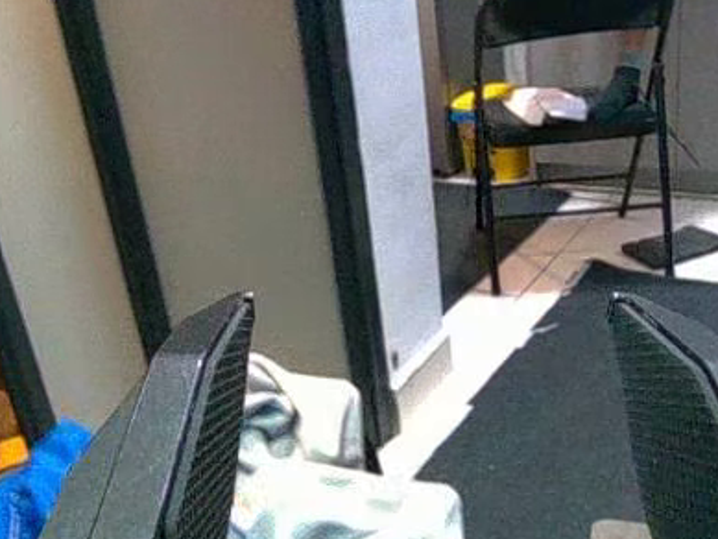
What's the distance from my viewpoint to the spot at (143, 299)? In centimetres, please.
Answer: 104
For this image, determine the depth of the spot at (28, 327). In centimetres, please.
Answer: 90
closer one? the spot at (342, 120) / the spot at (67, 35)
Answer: spot at (67, 35)
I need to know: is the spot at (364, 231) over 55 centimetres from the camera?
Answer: Yes.
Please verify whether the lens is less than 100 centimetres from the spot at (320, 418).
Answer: Yes.
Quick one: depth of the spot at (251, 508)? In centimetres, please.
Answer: 39
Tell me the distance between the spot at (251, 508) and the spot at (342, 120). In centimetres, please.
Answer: 85
